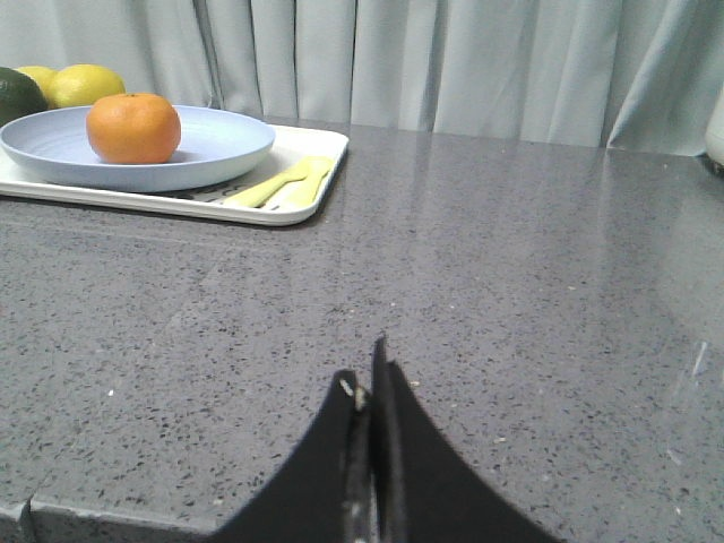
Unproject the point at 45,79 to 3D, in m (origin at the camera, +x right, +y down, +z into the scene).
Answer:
(-0.326, -0.187, 0.587)

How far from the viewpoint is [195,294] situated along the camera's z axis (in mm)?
313

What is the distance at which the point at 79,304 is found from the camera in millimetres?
294

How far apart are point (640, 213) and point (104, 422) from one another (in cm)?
46.4

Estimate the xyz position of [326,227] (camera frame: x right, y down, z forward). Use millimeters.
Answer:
(-24, -23, 417)

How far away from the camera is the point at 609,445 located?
0.230 meters

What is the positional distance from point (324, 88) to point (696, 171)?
465 mm

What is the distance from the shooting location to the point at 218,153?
0.565 meters

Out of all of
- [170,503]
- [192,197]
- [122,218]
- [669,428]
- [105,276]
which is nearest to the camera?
[170,503]

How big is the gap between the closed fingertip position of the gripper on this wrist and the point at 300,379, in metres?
0.142

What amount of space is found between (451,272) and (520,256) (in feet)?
0.208

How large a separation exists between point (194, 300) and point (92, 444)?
108mm

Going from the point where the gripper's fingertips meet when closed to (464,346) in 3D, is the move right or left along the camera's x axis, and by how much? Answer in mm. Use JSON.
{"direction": "right", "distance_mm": 52}

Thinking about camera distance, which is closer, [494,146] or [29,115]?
[29,115]

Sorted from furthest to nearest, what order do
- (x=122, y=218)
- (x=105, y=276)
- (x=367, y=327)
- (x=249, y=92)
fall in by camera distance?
(x=249, y=92) > (x=122, y=218) > (x=105, y=276) > (x=367, y=327)

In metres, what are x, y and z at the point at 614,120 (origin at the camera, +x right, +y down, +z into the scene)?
(0.333, -0.179, 0.729)

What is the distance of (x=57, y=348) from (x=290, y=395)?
0.112 metres

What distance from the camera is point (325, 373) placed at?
0.258 meters

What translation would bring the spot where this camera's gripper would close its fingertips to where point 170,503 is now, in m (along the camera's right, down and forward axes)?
(-0.066, 0.051, 0.073)

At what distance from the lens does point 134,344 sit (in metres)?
0.267

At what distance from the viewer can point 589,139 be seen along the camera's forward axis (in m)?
0.728

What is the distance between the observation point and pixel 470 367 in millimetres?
272

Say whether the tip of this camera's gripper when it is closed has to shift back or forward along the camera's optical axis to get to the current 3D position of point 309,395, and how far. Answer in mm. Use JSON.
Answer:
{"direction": "forward", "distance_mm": 128}

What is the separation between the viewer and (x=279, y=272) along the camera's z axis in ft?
1.136

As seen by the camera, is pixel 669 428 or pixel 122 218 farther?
pixel 122 218

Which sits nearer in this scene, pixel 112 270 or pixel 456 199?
pixel 112 270

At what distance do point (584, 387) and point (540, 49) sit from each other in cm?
55.3
